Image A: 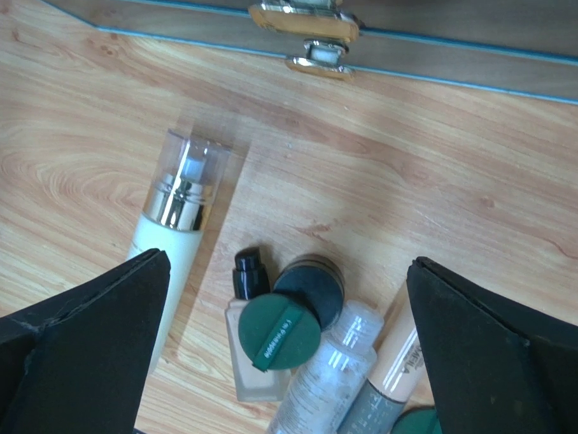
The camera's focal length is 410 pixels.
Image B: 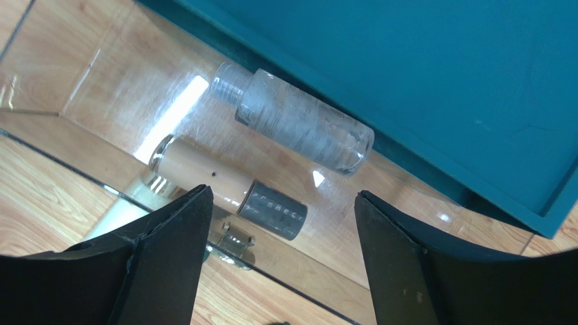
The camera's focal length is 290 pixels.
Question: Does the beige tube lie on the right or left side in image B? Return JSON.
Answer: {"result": "left"}

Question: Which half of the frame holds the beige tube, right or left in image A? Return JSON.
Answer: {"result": "right"}

